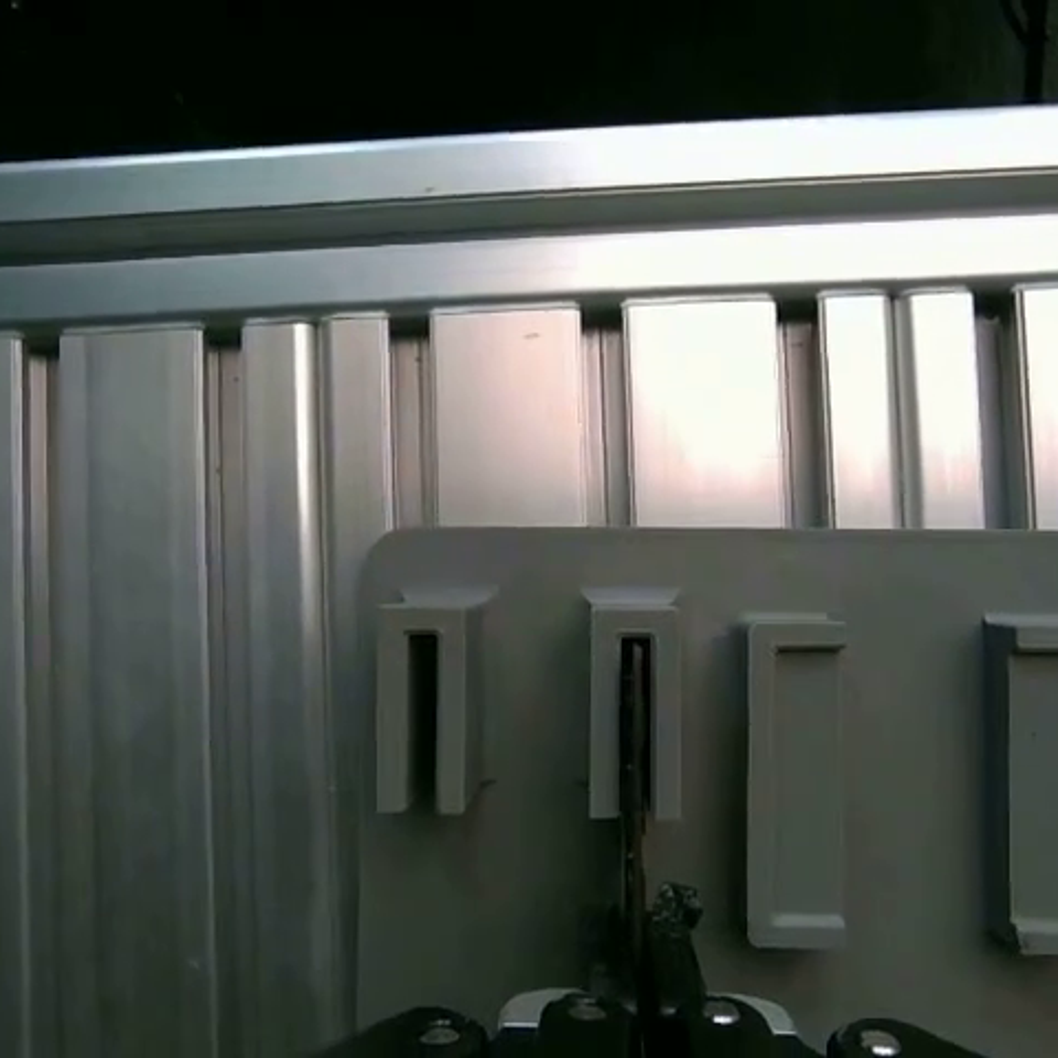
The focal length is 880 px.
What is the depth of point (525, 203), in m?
0.180
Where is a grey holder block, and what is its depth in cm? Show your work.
Pixel: (1052, 717)
Opposite edges: (1052, 618), (1052, 953)
Apparent span = 953 - 618 = 335 px
Physical span ≈ 6.0 cm
Distance = focal length · physical span / apparent span = 880 · 6.0 / 335 = 15.8 cm
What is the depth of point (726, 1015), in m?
0.117
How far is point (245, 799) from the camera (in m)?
0.179
